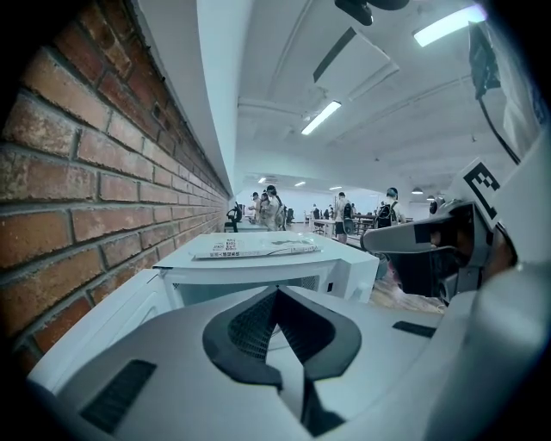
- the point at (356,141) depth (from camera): 305.5 cm
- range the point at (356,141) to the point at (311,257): 432.8 cm
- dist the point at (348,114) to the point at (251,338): 344.2 cm
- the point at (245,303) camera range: 7.6 cm
